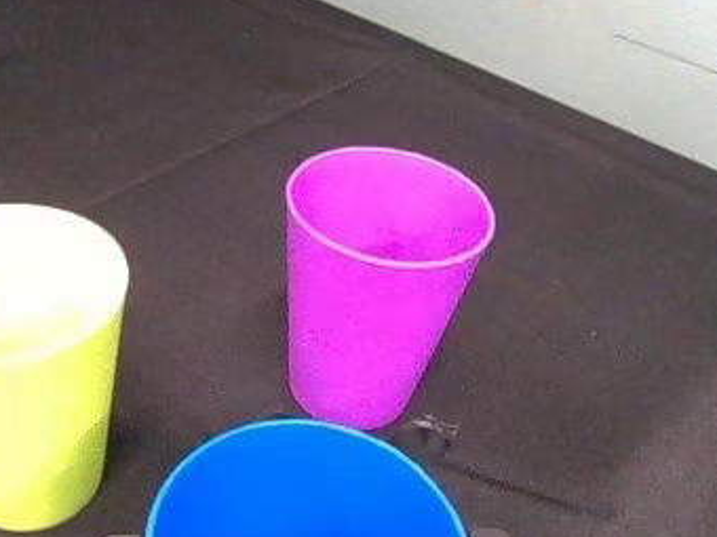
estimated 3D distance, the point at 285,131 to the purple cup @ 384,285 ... 228 mm
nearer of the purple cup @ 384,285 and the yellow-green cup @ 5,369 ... The yellow-green cup
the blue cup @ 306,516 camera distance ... 186 mm
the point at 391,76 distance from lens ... 520 mm
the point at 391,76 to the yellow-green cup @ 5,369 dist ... 381 mm
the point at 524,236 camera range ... 406 mm
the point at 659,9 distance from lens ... 725 mm
